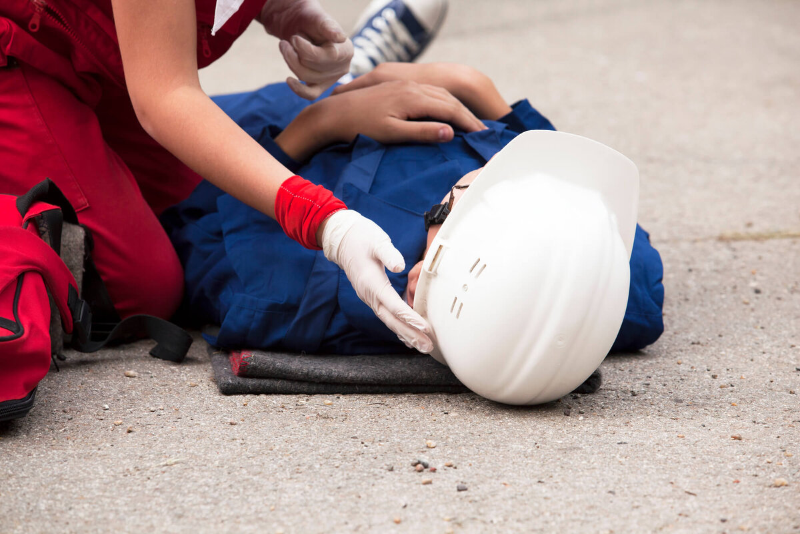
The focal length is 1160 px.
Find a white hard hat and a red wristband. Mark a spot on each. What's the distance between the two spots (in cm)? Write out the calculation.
White hard hat: pixel (532, 268), depth ~ 116.4 cm
Red wristband: pixel (304, 209), depth ~ 124.7 cm
Difference across the image ~ 24.4 cm
Depth difference = 124.7 - 116.4 = 8.3 cm
Total distance = sqrt(difference across the image**2 + depth difference**2) = sqrt(24.4**2 + 8.3**2) = 25.8 cm
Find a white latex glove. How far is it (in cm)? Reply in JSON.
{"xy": [371, 274], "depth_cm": 124.2}
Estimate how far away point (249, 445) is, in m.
1.189
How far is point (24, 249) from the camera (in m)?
1.274
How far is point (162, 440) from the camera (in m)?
1.201
